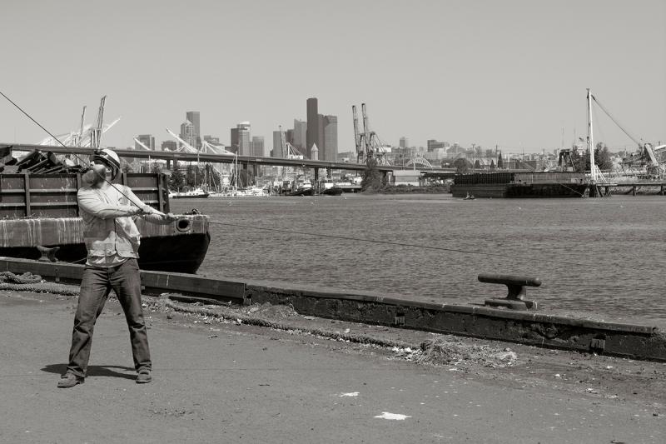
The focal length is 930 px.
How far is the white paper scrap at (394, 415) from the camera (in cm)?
708.2
